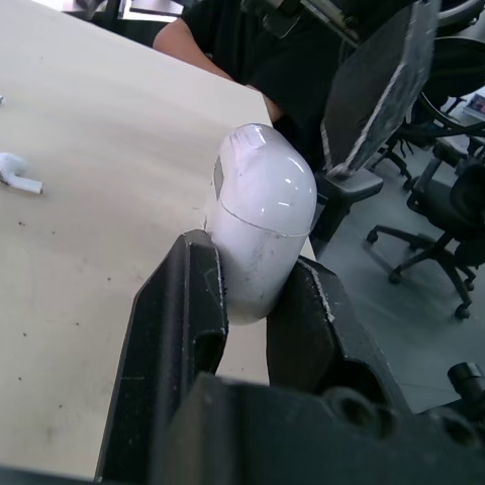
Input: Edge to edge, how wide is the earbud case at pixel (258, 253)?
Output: I'd estimate 2.2 centimeters.
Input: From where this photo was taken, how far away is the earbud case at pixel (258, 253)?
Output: I'd estimate 7.5 centimeters.
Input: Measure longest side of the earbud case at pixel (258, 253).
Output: around 4.2 centimeters
